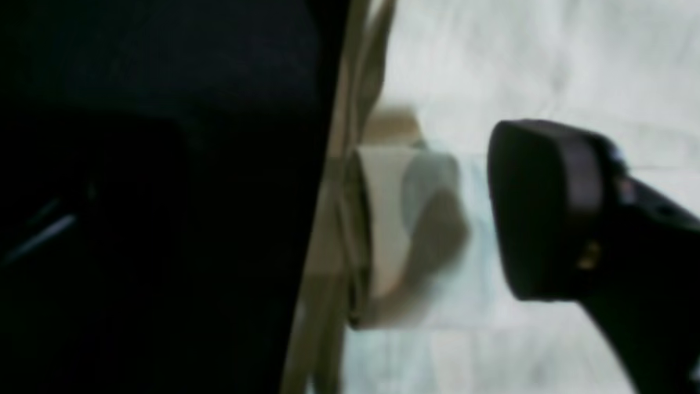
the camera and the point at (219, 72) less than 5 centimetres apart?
No
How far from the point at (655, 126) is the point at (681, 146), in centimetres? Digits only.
1.4
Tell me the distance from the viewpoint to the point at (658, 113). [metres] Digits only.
0.141
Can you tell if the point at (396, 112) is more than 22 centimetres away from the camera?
No
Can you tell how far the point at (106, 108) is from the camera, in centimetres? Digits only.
11.4
